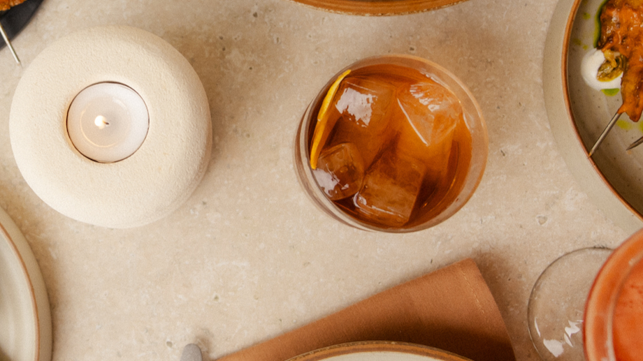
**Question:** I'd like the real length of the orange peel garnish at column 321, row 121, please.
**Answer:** 47 millimeters

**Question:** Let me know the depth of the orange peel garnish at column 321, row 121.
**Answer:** 385 millimeters

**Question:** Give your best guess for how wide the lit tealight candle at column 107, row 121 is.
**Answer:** 36 millimeters

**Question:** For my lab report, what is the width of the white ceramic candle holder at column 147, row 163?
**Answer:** 88 millimeters

